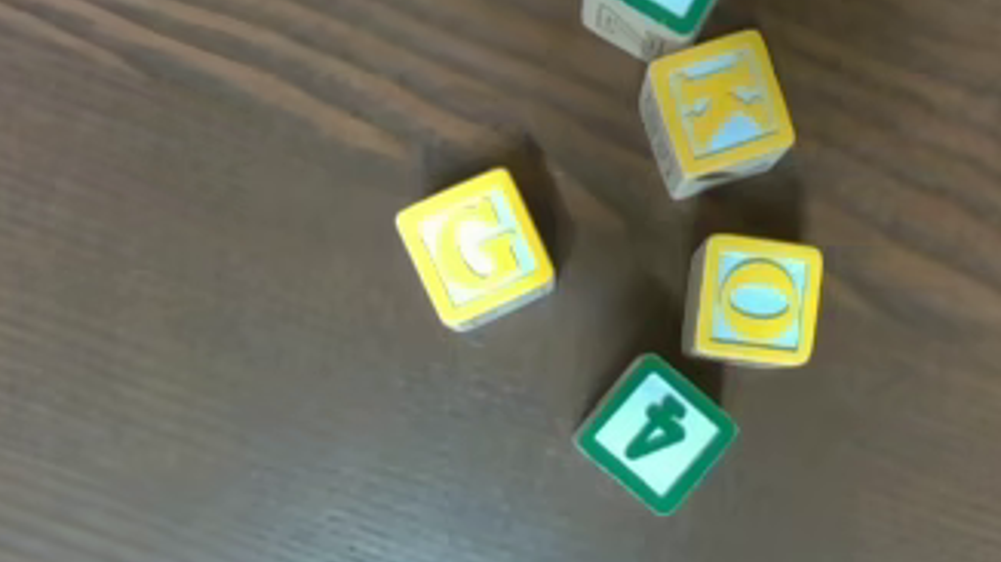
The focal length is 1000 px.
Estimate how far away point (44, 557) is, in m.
0.263
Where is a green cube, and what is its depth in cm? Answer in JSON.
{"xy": [655, 434], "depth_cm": 24.7}
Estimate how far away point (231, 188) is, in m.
0.264
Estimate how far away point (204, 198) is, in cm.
26.3
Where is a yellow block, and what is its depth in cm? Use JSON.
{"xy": [471, 234], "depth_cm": 24.1}
